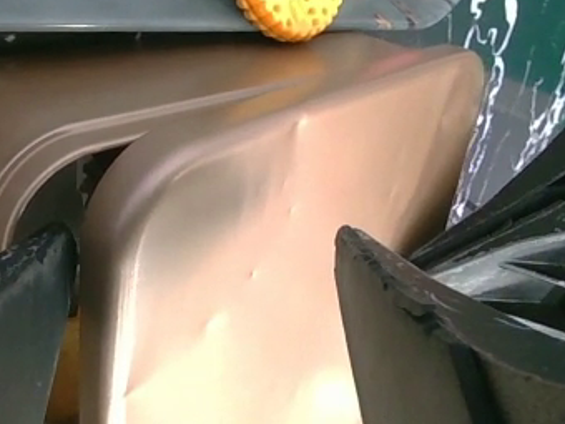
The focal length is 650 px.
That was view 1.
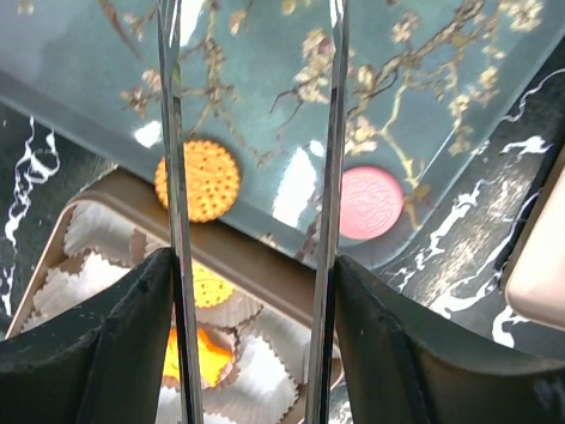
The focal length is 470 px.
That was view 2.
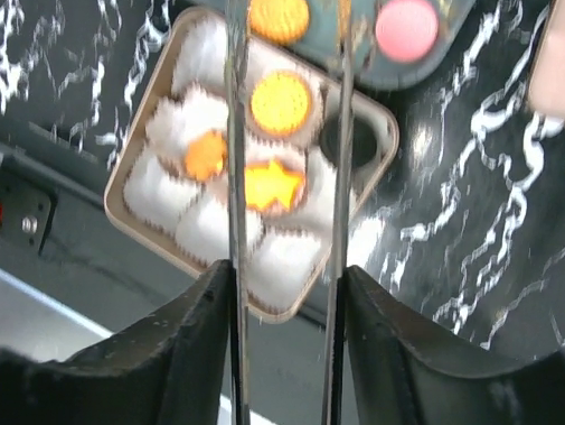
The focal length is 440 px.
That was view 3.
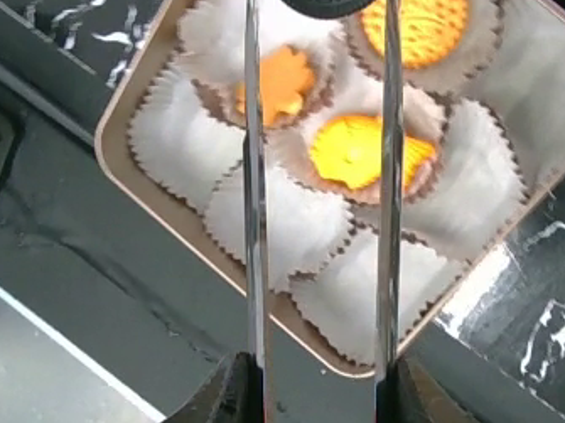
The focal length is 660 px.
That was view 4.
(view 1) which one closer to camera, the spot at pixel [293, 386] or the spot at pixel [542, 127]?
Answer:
The spot at pixel [293, 386]
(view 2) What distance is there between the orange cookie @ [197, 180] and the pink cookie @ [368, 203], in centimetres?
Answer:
10.1 cm
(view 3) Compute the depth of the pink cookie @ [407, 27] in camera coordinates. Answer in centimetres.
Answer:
32.3 cm
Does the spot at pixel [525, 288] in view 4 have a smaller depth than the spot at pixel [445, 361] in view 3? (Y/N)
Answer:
N
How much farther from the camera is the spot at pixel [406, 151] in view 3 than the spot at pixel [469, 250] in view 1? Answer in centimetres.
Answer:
9.9 cm
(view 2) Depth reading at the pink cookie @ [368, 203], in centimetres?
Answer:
27.7 cm
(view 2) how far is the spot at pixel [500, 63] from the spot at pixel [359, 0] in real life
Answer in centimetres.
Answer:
8.1 cm
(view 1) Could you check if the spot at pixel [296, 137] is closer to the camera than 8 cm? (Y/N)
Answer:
N
